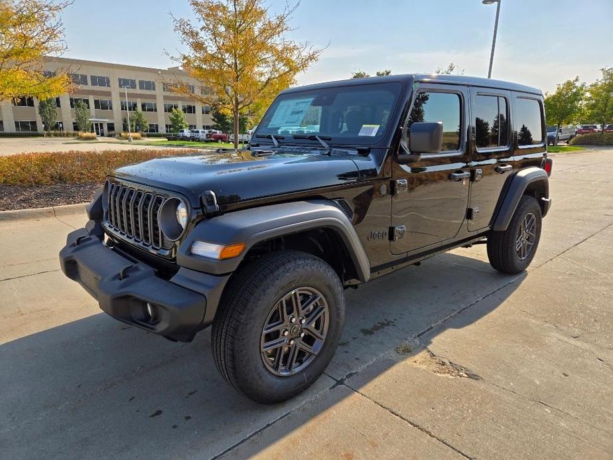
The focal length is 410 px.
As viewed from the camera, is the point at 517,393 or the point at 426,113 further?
the point at 426,113

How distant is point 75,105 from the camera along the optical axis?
58.2 m

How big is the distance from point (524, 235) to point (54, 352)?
4.65 m

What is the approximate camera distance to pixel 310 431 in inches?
89.5

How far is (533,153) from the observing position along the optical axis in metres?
4.59

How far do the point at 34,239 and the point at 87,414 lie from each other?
13.8 ft

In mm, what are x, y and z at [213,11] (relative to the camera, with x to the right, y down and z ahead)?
(-2625, -6195, 11740)

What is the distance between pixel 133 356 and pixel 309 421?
4.73 feet

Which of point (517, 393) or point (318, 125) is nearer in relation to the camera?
point (517, 393)

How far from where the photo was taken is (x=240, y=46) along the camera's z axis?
11834 millimetres

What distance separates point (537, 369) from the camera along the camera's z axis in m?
2.87

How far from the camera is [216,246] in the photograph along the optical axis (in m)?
2.06

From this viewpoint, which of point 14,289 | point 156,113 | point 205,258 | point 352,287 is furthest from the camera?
point 156,113

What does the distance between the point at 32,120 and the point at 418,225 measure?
72129 millimetres

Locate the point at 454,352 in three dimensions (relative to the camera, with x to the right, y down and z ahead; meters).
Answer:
(1.10, 0.91, 3.07)

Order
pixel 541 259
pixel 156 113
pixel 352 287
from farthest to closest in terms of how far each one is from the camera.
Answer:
pixel 156 113 → pixel 541 259 → pixel 352 287

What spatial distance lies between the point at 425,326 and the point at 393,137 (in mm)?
1608

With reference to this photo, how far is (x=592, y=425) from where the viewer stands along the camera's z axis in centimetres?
232

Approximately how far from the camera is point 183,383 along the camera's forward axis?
2.70 m

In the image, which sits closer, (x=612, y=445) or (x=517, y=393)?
(x=612, y=445)

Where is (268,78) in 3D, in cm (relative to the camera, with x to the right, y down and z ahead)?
(-117, -463, 1266)

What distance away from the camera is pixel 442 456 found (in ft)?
6.90

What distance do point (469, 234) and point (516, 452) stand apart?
219 cm
